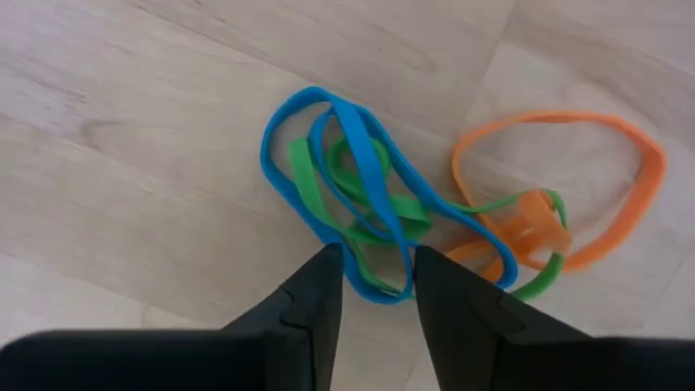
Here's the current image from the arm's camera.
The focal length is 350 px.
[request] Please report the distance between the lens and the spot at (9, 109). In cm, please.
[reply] 11.3 centimetres
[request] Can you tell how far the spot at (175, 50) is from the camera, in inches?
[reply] 4.3 inches
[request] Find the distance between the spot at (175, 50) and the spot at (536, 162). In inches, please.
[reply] 4.8 inches
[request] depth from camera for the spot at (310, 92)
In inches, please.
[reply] 4.3 inches
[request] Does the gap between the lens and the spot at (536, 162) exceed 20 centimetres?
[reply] no
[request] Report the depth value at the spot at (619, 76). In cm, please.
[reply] 11.0 centimetres
